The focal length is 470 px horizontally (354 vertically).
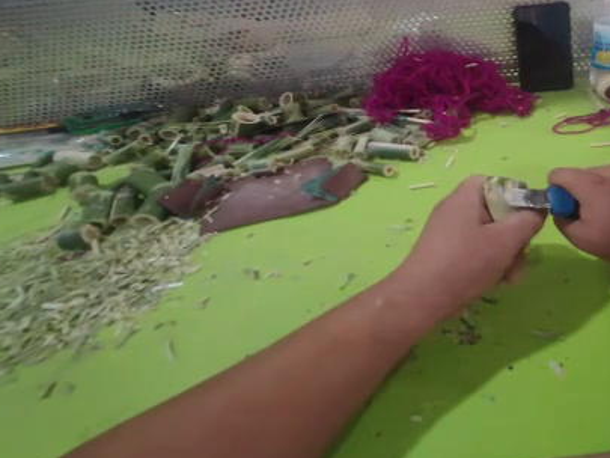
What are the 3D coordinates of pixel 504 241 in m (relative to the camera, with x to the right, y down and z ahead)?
(0.123, 0.016, 0.296)

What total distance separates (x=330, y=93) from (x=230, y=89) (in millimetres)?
168

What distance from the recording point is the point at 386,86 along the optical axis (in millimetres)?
603

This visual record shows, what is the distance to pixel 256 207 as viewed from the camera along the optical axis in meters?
0.553

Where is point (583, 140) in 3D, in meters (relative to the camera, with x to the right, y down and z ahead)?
(0.319, -0.122, 0.490)

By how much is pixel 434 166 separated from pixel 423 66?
197mm

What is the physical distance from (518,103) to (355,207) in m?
0.300

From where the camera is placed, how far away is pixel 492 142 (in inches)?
21.20

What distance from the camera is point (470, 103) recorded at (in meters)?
0.596

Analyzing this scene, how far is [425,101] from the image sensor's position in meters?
0.588

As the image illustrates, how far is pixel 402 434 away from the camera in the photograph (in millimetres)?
315

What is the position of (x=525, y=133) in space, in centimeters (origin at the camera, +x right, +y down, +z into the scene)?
(26.5, -14.3, 53.4)

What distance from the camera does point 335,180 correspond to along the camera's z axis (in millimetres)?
529

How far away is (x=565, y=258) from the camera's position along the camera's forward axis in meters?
0.369

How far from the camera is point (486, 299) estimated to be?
1.180 feet
